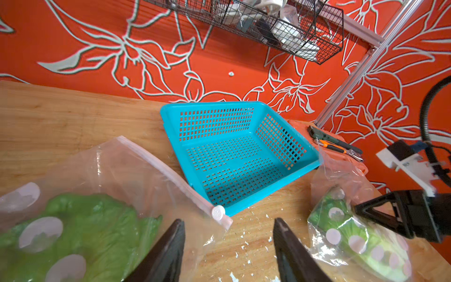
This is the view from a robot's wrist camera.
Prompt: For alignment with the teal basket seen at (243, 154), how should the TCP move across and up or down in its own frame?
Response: right 0.047 meters, then down 0.172 meters

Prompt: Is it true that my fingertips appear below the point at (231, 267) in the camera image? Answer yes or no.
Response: no

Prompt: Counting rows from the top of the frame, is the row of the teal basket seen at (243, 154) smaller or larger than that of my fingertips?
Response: smaller

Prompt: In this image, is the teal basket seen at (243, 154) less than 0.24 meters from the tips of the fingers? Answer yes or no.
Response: no

